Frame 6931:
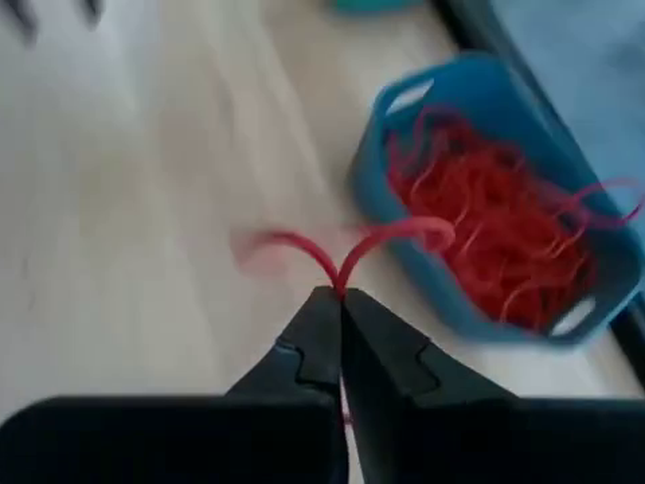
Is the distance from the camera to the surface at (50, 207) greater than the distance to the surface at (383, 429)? yes
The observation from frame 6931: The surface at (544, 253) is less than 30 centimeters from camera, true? yes
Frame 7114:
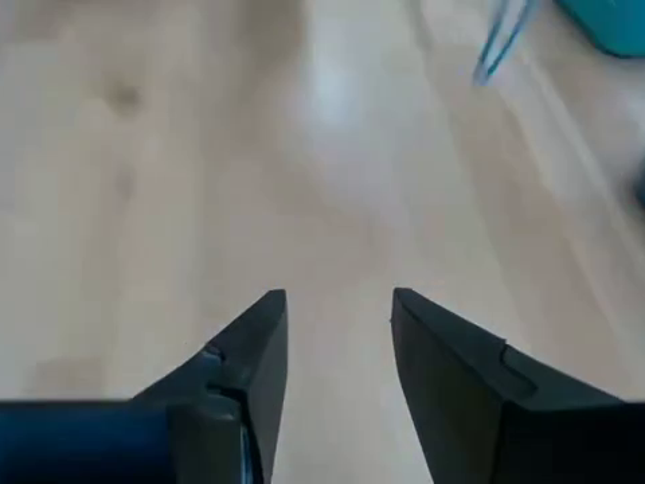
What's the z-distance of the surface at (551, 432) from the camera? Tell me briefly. Looks like 5.1 centimeters.
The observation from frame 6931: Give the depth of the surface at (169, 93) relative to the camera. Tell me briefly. Depth: 25.9 centimeters.
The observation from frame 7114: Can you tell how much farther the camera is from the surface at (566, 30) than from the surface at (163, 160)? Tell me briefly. by 8.4 centimeters
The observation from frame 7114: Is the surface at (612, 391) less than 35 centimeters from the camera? yes
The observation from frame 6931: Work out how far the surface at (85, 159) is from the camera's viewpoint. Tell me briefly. The depth is 22.8 centimeters.
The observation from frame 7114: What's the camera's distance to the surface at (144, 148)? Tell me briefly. The surface at (144, 148) sits about 32.8 centimeters away.
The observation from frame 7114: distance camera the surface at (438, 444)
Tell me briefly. 8.1 centimeters, roughly.
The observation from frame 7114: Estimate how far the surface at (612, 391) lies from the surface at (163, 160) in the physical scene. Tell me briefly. Straight line: 31.8 centimeters.
